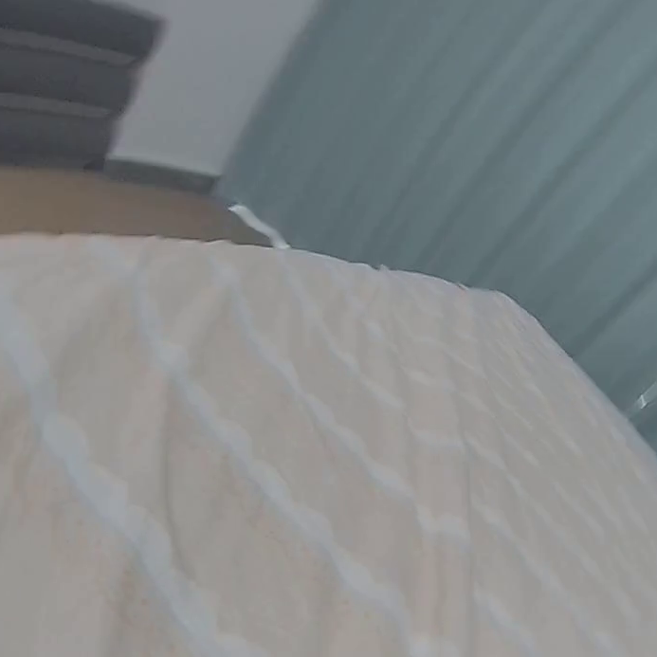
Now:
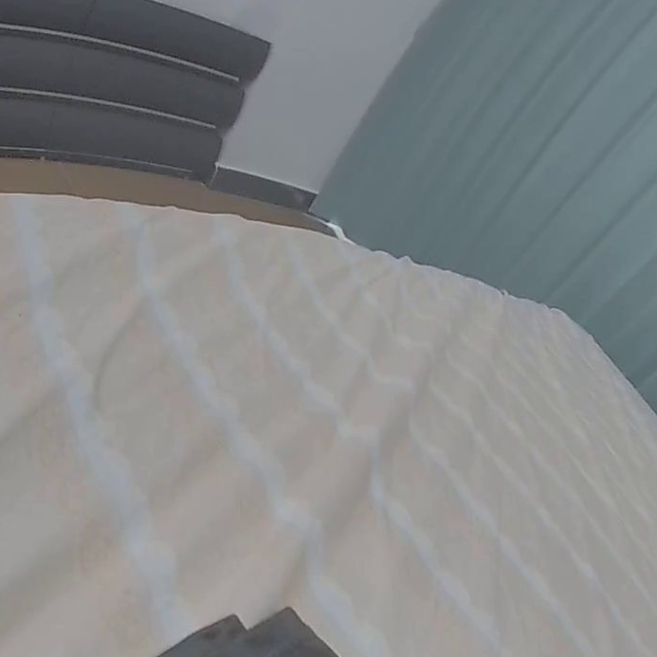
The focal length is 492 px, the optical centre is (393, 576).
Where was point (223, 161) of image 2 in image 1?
[116, 150]
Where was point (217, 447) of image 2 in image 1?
[332, 590]
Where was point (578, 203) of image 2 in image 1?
[505, 177]
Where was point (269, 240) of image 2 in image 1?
[268, 271]
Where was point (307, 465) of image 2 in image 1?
[417, 583]
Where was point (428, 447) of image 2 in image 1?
[489, 514]
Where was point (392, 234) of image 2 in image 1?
[305, 215]
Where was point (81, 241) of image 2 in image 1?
[67, 304]
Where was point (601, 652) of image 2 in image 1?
out of view
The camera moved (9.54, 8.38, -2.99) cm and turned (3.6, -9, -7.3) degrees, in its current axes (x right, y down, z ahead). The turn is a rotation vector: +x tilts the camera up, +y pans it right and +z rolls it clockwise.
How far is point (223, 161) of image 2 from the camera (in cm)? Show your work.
Same point in image 1: (116, 150)
Lens distortion: too large to triangulate
Depth ≈ 149.1 cm
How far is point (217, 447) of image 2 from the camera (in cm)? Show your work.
Same point in image 1: (332, 590)
Lens distortion: too large to triangulate
Depth ≈ 24.0 cm
